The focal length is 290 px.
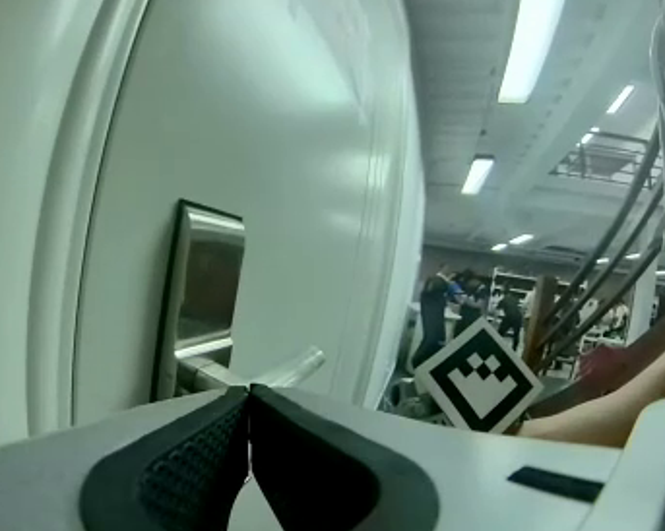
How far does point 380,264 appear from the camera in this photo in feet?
3.15

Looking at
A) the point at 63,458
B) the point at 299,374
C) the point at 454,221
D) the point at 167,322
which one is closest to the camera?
the point at 63,458

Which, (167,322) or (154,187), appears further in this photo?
(167,322)

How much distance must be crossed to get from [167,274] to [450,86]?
2.58 m

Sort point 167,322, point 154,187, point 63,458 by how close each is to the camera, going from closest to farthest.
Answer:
point 63,458 < point 154,187 < point 167,322

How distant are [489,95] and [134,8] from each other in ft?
8.88

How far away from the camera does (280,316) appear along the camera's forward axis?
0.34 metres

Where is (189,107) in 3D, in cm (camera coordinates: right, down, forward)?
(-8.9, -10.5, 15.9)

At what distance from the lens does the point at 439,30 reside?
153.3 centimetres

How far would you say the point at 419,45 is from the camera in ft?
5.54

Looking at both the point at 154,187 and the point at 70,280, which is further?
the point at 154,187

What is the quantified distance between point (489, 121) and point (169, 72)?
9.905ft

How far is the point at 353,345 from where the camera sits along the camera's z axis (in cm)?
79.8

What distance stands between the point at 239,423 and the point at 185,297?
0.11m

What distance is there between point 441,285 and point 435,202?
179.5 cm

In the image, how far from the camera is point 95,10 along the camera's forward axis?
7.6cm

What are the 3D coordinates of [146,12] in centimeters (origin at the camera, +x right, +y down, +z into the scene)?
(-9.6, -14.9, 11.0)

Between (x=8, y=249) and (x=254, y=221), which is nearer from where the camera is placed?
(x=8, y=249)

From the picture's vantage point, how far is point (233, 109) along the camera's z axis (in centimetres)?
20.3

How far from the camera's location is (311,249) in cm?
40.3

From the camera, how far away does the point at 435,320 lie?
2.54 m

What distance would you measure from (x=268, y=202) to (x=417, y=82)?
223.9 centimetres

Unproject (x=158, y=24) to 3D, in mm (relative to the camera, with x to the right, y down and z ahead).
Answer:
(-94, -147, 120)
